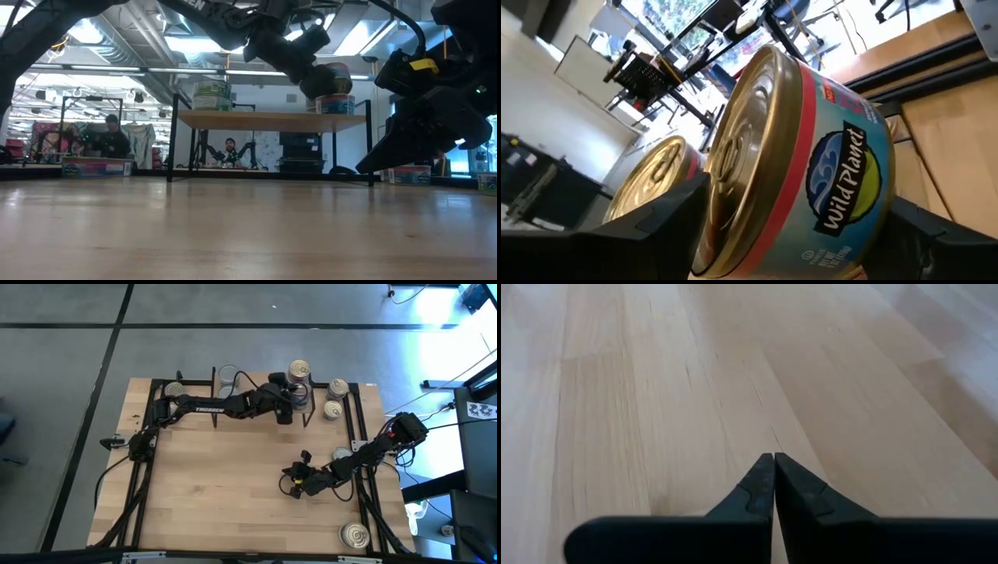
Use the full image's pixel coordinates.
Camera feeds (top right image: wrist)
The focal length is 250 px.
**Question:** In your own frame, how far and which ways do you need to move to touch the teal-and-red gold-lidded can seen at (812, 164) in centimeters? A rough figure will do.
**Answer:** 1 cm to the right; 3 cm up; 3 cm back

